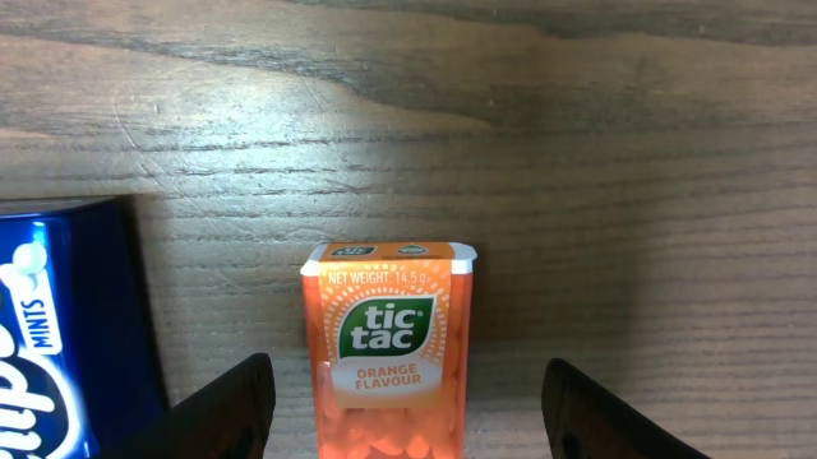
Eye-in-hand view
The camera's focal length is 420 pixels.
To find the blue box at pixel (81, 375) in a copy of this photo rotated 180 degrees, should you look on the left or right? right
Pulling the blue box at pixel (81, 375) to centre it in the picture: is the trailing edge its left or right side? left
